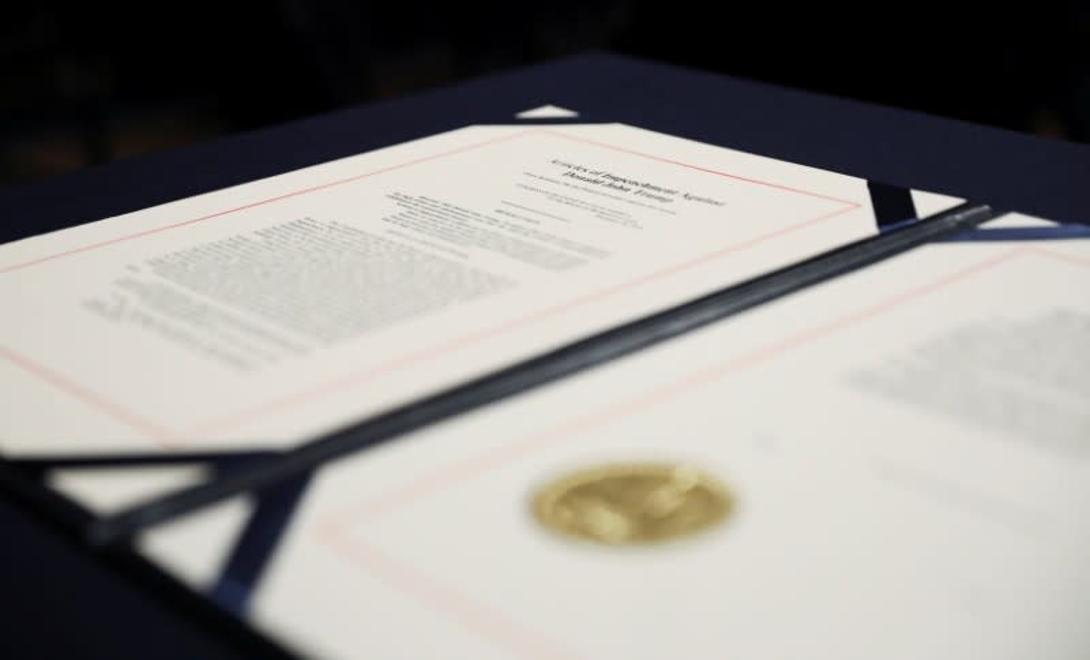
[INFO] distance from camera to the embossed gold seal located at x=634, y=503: 22.5 inches.
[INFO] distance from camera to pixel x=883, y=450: 23.4 inches.
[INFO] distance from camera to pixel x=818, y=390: 24.9 inches.
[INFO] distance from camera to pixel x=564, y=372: 25.6 inches.
